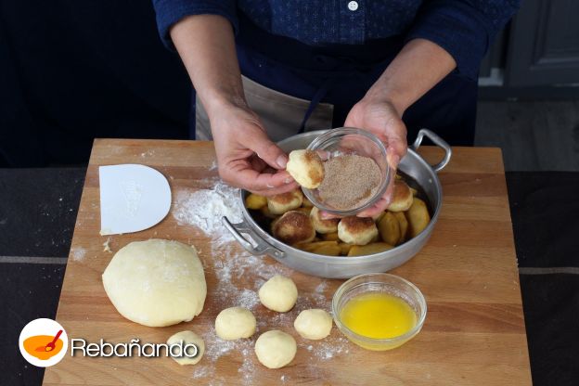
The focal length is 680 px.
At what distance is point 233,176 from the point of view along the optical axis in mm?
1271

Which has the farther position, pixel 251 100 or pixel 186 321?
pixel 251 100

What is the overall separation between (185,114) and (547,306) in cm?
154

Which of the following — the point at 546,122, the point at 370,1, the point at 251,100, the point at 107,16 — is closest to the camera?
the point at 370,1

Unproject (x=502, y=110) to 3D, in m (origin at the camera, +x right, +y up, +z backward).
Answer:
(0.89, 0.34, -2.83)

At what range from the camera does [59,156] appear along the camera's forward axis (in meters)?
2.53

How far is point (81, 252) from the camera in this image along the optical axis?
4.26ft

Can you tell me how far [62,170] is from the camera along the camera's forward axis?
1655mm

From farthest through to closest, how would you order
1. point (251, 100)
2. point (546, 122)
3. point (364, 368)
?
point (546, 122)
point (251, 100)
point (364, 368)

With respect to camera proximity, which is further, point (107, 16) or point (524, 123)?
point (524, 123)

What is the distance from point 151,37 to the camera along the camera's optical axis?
2303 millimetres

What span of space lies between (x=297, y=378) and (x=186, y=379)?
0.18m

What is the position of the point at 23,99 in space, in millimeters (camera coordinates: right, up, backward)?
(-901, 316, -2297)

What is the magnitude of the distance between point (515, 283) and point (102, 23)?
1.60 metres

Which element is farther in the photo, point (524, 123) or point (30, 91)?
point (524, 123)

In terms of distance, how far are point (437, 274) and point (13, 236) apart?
93 centimetres

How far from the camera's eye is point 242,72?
5.23 ft

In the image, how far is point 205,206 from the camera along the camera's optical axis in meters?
1.38

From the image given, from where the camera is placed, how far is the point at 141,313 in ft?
3.78

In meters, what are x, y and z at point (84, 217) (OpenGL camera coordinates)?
(-0.41, -0.05, -1.36)

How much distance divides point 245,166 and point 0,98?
1.29 meters

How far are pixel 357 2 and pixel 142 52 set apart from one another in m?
1.18

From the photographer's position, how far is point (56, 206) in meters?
1.58
